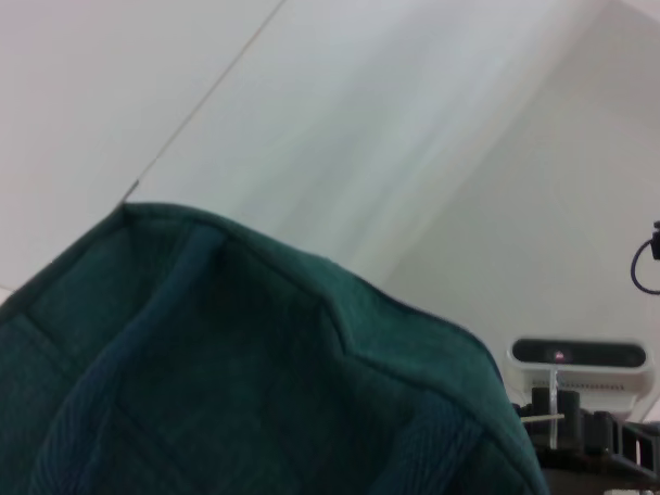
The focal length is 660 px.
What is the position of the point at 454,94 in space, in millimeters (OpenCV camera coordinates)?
(218, -268, 1169)

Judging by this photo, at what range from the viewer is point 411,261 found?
5.375 feet

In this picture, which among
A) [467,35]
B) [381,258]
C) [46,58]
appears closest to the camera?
[46,58]

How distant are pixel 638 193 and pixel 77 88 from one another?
4.678 feet

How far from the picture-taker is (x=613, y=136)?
161.3 cm

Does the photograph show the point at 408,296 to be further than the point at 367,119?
Yes

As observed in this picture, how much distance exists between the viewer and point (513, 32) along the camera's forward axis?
47.87 inches

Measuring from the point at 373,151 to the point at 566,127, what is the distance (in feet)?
2.626

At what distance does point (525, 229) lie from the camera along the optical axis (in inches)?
63.89

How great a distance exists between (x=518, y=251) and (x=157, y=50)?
1.240m

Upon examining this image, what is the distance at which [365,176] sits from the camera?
1070mm

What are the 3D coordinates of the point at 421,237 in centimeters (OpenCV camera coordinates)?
(22.7, -2.6, 164.1)

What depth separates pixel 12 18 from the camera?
43.3 cm

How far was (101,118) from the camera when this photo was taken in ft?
1.787

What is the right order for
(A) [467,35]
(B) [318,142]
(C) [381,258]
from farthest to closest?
(C) [381,258] → (A) [467,35] → (B) [318,142]

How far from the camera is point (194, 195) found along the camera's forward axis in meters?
0.717

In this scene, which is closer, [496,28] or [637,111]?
[496,28]

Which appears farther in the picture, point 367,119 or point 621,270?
point 621,270

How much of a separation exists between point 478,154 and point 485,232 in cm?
19.5

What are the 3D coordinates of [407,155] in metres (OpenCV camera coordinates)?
(0.137, -0.162, 1.171)

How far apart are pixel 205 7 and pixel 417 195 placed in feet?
2.879

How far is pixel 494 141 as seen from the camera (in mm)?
1622

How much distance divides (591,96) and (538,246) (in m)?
0.390
